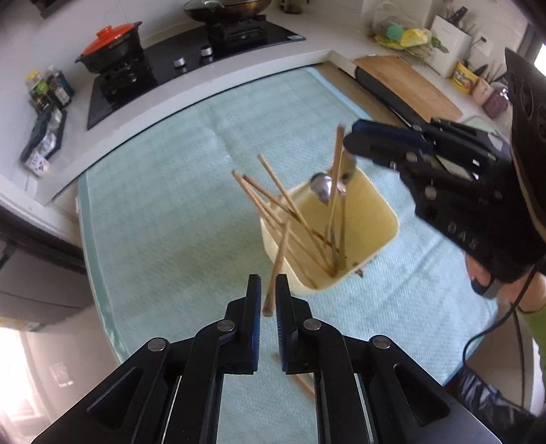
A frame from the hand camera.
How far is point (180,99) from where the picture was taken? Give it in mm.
Roughly 470 millimetres from the viewpoint.
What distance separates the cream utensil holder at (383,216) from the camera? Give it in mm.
The depth is 270 millimetres.
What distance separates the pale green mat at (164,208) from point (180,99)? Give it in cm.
It comes to 29.0 centimetres.
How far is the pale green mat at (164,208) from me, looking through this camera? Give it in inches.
That's 15.9 inches.
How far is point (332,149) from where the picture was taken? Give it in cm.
Its depth is about 45.1 centimetres.
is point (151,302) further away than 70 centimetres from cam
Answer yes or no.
No.
